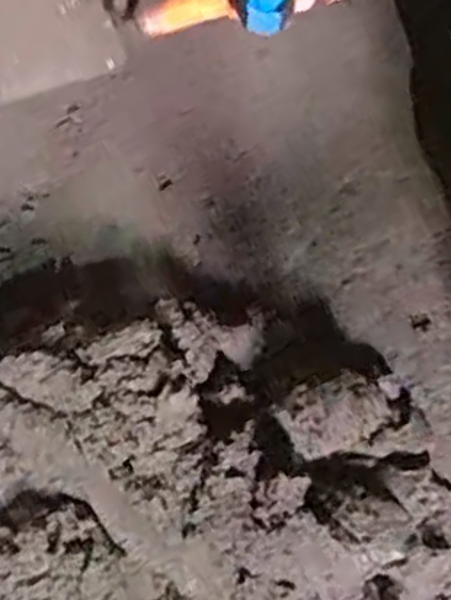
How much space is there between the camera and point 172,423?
0.510 m

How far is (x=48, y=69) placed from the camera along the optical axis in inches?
22.59

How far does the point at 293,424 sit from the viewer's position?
54.6 centimetres

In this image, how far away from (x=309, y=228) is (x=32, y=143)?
0.213 m

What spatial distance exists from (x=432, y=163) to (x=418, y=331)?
12.5 centimetres

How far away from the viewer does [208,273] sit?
0.598 m

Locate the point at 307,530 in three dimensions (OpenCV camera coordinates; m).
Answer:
(0.048, 0.136, 0.513)

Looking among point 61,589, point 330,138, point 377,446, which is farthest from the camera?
point 330,138

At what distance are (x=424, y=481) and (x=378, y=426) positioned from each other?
4.5 cm

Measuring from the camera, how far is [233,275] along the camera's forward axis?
601mm

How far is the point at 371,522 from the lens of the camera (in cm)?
52.6

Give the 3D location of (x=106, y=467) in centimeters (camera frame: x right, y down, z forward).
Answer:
(-7.2, 10.0, 51.2)

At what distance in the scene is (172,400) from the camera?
48.5 cm

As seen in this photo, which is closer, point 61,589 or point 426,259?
point 61,589

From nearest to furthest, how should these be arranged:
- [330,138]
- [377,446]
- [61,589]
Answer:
1. [61,589]
2. [377,446]
3. [330,138]

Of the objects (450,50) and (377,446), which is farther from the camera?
(450,50)

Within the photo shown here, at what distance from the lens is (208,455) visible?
1.710 ft

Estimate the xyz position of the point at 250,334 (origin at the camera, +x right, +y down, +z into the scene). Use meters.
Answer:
(0.017, 0.023, 0.573)

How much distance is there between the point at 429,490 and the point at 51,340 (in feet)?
0.865

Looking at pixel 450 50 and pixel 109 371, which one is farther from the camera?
pixel 450 50

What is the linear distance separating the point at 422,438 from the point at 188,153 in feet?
0.843

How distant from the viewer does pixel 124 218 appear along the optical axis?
1.966 ft

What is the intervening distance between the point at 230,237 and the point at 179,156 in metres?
0.072
